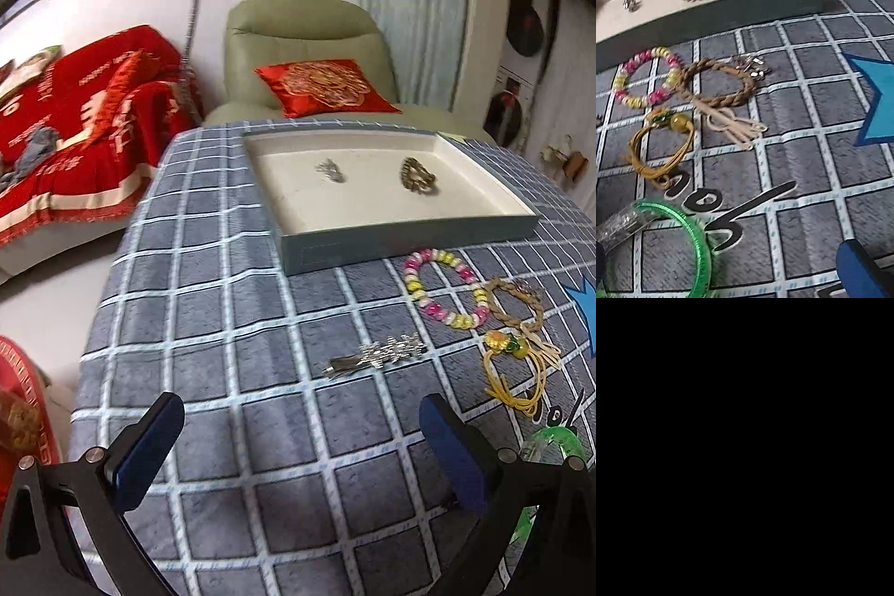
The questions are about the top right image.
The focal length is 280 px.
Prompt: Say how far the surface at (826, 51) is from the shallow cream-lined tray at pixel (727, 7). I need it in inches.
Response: 3.7 in.

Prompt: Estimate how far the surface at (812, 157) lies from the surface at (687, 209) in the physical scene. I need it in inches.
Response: 3.1 in.

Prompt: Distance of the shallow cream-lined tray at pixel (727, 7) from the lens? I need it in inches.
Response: 8.7 in.

